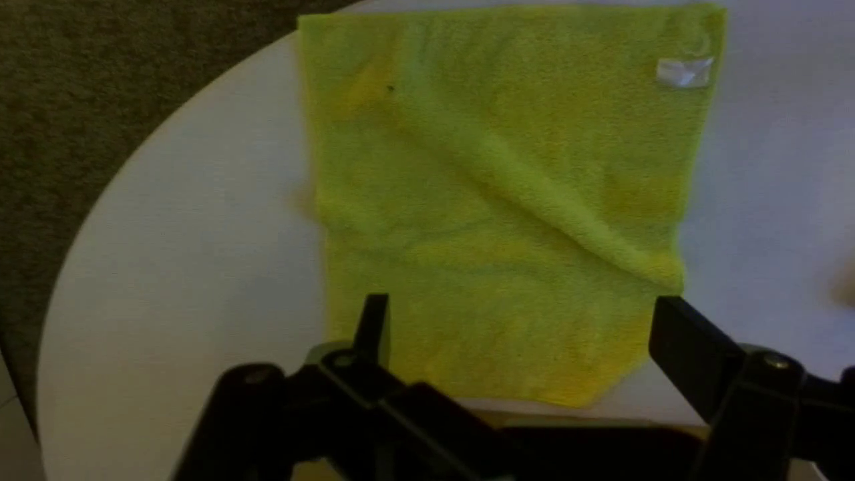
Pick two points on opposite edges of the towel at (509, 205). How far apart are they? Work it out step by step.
Real span ≈ 31.0 cm
Edge pixels: (317, 207), (684, 205)
Span in pixels = √((684 - 317)² + (207 - 205)²) = 367 px
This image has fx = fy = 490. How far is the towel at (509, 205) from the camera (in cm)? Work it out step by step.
Distance = focal length × real span / span in pixels = 490 × 31.0 / 367 = 41.4 cm
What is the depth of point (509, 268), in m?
0.435
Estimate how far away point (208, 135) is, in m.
0.447
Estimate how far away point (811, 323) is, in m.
0.406
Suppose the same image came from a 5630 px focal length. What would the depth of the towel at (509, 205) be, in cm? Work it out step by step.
Distance = focal length × real span / span in pixels = 5630 × 31.0 / 367 = 475.6 cm
